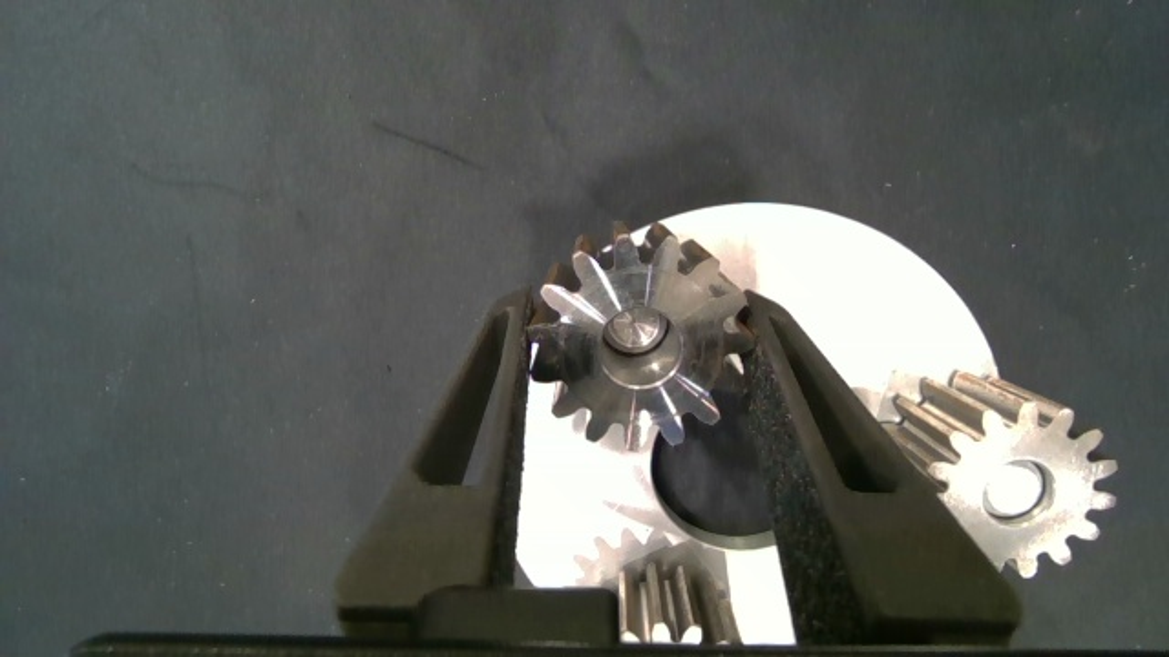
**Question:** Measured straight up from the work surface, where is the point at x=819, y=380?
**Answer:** It's 67 millimetres up.

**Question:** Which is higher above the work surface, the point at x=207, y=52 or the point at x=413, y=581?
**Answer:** It's the point at x=413, y=581.

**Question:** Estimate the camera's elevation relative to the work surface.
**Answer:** It's 161 millimetres up.

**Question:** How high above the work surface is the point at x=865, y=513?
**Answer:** Its height is 91 millimetres.

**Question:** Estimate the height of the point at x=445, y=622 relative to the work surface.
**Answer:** It's 107 millimetres up.

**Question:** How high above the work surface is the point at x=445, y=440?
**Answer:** Its height is 81 millimetres.

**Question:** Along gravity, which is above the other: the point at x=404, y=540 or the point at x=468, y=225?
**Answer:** It's the point at x=404, y=540.

